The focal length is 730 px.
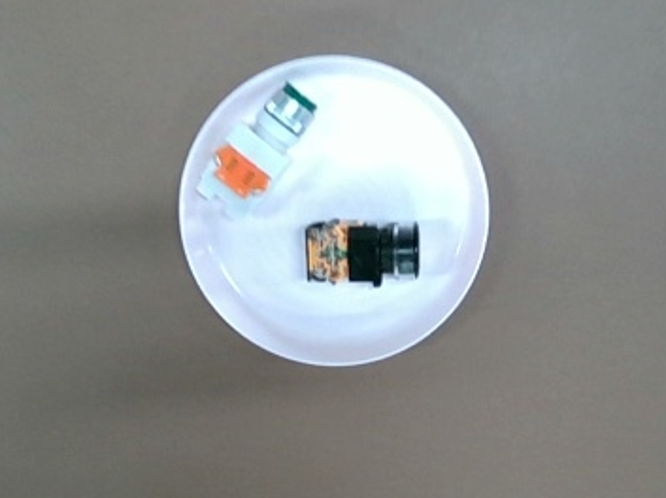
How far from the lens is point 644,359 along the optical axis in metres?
0.452

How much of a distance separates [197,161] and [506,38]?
0.195 m

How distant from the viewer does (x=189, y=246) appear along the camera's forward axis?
0.442 meters

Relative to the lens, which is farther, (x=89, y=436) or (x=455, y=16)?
(x=89, y=436)

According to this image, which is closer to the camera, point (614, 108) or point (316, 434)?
point (614, 108)

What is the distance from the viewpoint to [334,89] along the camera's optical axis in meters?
0.434

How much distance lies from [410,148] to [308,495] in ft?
0.776

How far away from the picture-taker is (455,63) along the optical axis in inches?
17.02

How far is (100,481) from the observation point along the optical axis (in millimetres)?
489

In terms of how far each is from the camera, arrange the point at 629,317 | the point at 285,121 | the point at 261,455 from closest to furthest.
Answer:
the point at 285,121 < the point at 629,317 < the point at 261,455

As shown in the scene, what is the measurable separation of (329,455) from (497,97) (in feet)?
0.823

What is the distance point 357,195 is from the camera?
447mm

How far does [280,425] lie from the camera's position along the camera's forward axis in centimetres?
47.5

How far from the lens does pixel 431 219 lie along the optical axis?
442 mm

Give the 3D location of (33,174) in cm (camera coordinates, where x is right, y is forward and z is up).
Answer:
(-18.4, 45.9, 4.6)

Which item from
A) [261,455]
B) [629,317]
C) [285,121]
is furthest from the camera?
[261,455]

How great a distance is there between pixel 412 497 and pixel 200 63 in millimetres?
307

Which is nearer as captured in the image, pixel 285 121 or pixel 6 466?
pixel 285 121

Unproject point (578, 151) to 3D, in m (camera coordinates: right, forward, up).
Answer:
(0.148, 0.435, 0.058)

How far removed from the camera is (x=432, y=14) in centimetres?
42.8

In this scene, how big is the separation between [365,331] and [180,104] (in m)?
0.177

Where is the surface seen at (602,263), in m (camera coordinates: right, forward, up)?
(0.167, 0.445, -0.009)

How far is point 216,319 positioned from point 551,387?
0.718ft
